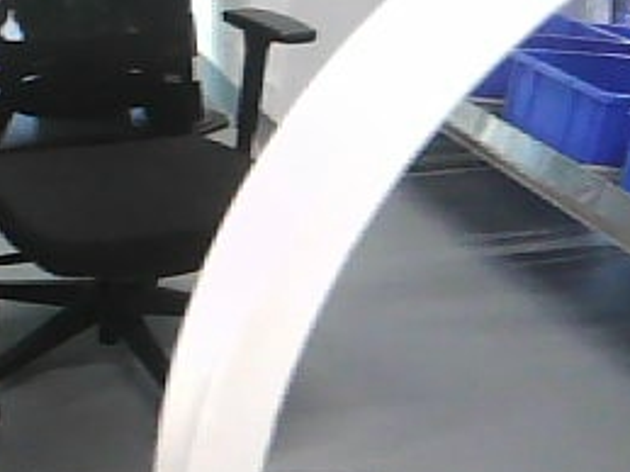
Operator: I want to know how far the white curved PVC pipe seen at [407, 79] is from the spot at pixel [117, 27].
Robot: roughly 84.7 inches
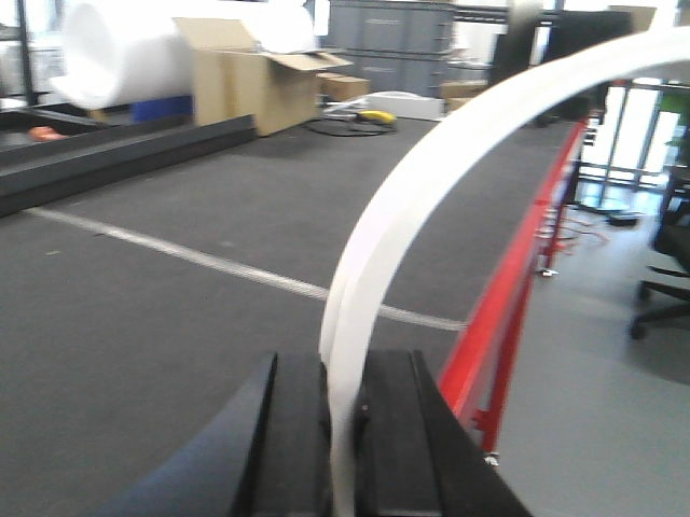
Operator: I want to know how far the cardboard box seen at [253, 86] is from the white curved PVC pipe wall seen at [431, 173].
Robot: roughly 63.7 inches
